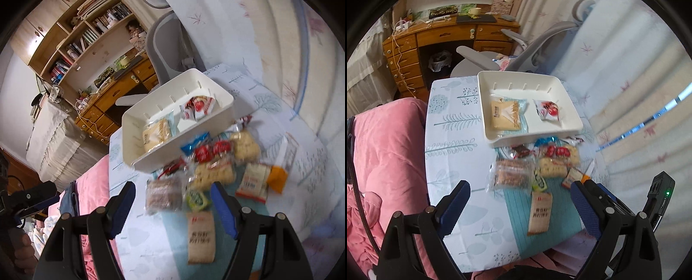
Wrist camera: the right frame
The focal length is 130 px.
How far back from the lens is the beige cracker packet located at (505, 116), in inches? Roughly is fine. Approximately 16 in.
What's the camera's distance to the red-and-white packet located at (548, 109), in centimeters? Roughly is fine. Estimated at 44 cm.
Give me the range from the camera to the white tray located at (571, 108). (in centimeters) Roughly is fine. The depth is 45 cm.
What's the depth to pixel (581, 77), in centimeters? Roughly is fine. I'd say 55 cm.
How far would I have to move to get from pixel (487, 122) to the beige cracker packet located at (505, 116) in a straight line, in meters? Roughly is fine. Around 0.06 m.
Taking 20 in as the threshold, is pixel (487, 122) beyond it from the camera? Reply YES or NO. NO
